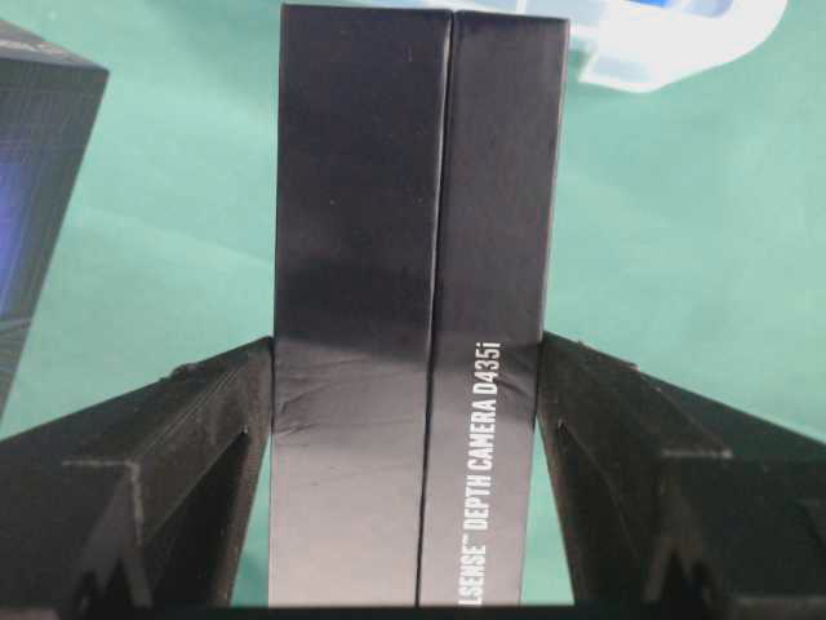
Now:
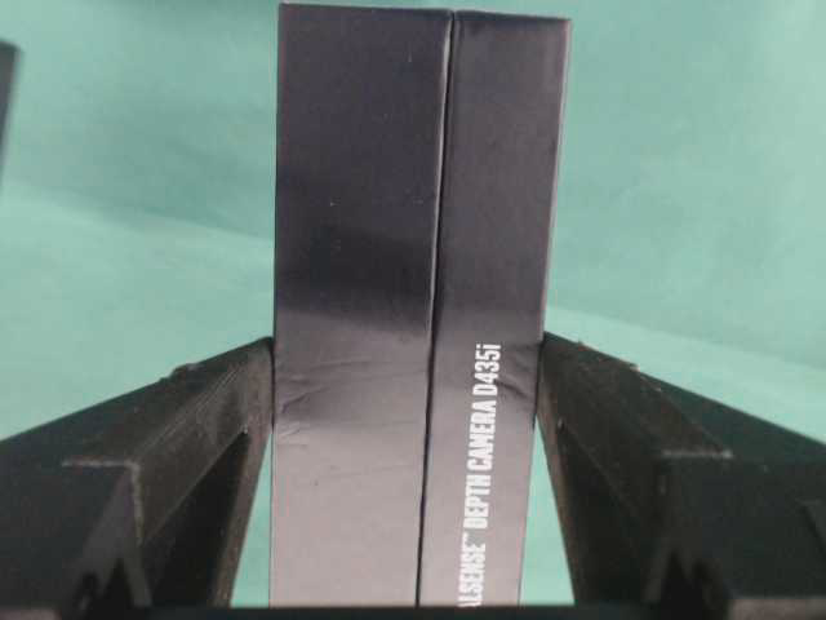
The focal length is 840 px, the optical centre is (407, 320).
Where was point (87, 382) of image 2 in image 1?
hidden
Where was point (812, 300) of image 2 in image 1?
[752, 363]
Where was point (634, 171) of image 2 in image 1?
[620, 259]
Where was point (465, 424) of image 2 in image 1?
moved
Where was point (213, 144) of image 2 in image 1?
hidden
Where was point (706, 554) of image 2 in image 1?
on the gripper
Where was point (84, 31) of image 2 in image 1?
[235, 139]
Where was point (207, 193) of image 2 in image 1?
hidden
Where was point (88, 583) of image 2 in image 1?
on the gripper
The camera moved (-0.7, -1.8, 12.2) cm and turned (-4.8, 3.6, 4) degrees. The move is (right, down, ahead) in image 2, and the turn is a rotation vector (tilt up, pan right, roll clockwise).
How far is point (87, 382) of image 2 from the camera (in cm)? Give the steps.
Same point in image 1: hidden, so can't triangulate
Depth: about 35.7 cm
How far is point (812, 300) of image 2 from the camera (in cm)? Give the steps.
Same point in image 1: (752, 363)
Lens distortion: small
Without the rotation = (752, 363) rotated by (4.8, -3.6, -4) degrees = (692, 271)
Disparity in x = 692 - 812 = -120 px
Pixels from centre = 692 - 407 = 285 px
Depth = (focal length * move right - pixels from centre * move ahead) / disparity = (840 * (-0.7) - 285 * 12.2) / (-120) = (-588 - 3477) / (-120) = -4065 / (-120) = 33.9 cm
